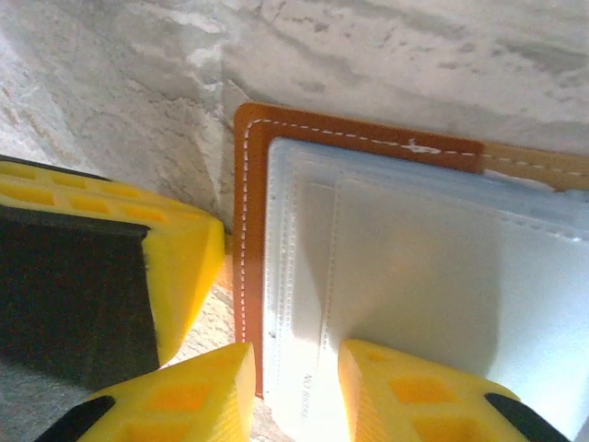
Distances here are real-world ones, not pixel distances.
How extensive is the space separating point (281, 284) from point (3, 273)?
0.196 feet

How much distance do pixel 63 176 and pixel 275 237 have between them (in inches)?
2.33

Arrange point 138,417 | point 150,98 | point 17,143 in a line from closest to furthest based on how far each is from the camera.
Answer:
point 138,417 → point 150,98 → point 17,143

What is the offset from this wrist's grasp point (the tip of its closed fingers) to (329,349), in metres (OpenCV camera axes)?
(0.008, -0.002, 0.001)

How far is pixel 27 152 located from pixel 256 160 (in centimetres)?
12.4

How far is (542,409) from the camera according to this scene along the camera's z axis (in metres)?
0.070

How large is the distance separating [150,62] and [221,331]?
0.094 metres

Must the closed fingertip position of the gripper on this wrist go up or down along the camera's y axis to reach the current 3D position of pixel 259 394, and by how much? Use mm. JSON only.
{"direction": "down", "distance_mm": 29}

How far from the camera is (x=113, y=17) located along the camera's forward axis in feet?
0.341

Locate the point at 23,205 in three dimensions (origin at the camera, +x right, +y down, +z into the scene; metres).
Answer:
(-0.051, -0.003, 0.066)

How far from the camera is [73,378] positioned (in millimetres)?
74

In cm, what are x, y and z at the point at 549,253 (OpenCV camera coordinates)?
(4.4, 0.6, 6.2)

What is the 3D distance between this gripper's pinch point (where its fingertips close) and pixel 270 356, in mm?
24

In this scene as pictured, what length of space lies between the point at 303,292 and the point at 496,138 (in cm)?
5.6

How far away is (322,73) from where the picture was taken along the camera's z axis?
81mm

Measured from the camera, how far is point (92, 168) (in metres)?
0.136

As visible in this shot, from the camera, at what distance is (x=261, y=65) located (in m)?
0.087

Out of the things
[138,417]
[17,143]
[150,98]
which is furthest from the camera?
[17,143]

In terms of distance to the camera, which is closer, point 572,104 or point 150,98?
point 572,104

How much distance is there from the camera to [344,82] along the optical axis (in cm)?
7.9

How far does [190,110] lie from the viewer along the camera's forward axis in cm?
10.3

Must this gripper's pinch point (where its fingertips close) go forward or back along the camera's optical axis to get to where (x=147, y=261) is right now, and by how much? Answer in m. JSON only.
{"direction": "back", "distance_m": 0.017}

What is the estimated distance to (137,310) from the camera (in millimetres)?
79

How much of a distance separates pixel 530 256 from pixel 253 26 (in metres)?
0.077

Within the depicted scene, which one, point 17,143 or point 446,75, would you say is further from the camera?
point 17,143

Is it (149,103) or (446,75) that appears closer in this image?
(446,75)

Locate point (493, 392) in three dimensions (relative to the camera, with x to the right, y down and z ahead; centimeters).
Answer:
(3.5, 3.0, 6.3)
